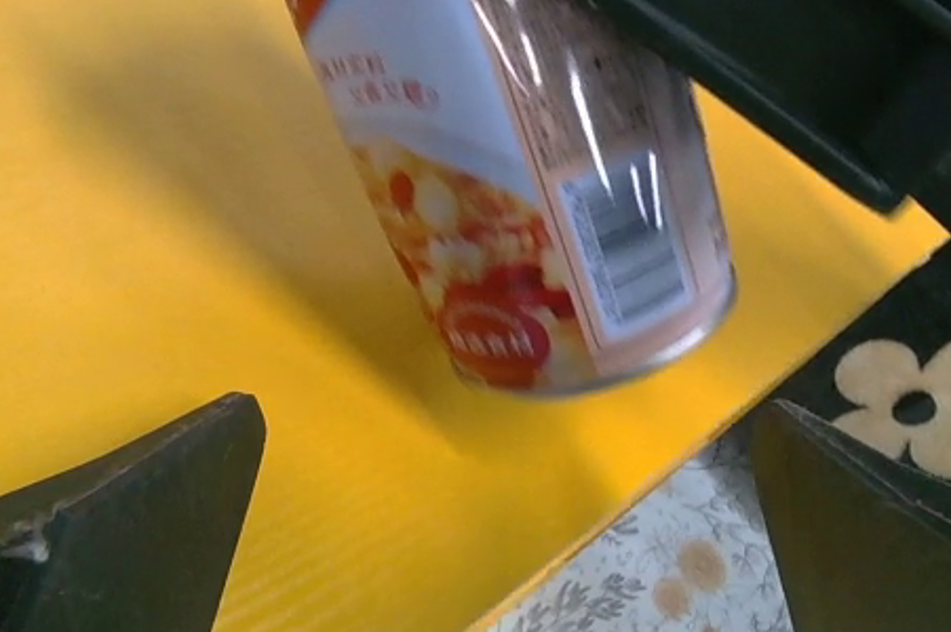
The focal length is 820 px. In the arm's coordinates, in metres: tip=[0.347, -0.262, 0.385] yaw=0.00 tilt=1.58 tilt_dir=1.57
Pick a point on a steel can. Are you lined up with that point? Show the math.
Steel can: pixel (528, 146)
Going straight down, the gripper lands at: (496, 418)
Error right in the picture ≈ -0.013 m, after correcting for the viewing angle (in raw pixels, the point is right of the landing spot)
Error up in the picture ≈ 0.018 m
Picture right, in the arm's axes = (cos(yaw), sin(yaw)) = (cos(0.00), sin(0.00)) = (1.000, 0.000)
Picture up, in the arm's axes = (-sin(yaw), cos(yaw)) = (0.000, 1.000)
Move = error right × picture right + error up × picture up = -0.013 × (1.000, 0.000) + 0.018 × (0.000, 1.000) = (-0.013, 0.018) m
Goal = tip + move = (0.347, -0.262) + (-0.013, 0.018) = (0.334, -0.244) m
Distance to move = √((-0.013)² + 0.018²) = 0.022 m
Lined up (within 0.02 m)? 0.022 ≥ 0.02, so no
